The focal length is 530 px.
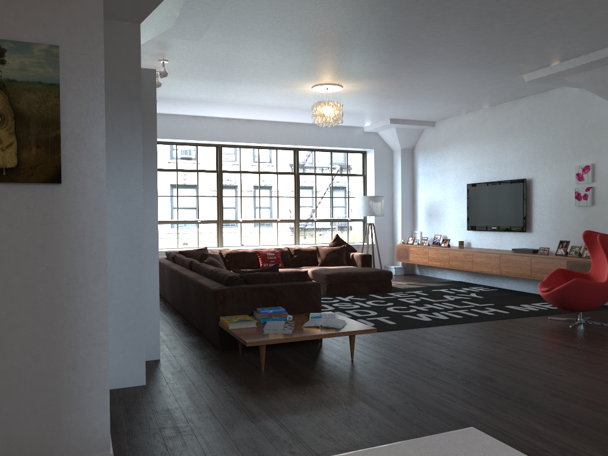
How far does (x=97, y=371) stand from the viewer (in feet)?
7.90

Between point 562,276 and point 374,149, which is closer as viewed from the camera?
point 562,276

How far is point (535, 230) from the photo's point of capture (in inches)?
312

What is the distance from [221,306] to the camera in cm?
465

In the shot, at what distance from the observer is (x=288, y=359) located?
437 centimetres

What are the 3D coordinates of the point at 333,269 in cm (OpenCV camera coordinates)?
(47, 65, 832)

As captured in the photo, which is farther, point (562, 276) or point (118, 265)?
point (562, 276)

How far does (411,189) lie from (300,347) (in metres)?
6.68

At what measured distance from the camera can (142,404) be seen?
11.0 ft

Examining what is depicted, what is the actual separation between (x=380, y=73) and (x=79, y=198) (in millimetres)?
5060

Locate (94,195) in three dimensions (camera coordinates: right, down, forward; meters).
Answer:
(-0.95, -0.15, 2.39)

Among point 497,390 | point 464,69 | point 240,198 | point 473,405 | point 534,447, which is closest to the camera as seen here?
point 534,447

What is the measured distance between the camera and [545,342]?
4.88 meters

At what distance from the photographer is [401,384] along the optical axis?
3.69m

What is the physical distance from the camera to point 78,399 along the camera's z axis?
2.38 m

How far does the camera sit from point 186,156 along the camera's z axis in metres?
9.65

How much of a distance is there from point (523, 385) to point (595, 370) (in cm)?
75

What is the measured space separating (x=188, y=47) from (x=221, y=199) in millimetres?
4491

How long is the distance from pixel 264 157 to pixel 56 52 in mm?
7971

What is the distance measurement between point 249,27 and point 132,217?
2358 mm

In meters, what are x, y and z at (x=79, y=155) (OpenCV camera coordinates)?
(-1.01, -0.32, 2.37)

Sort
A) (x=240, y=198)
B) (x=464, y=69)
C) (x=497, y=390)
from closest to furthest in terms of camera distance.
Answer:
(x=497, y=390) < (x=464, y=69) < (x=240, y=198)

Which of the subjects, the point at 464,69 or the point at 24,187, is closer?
the point at 24,187
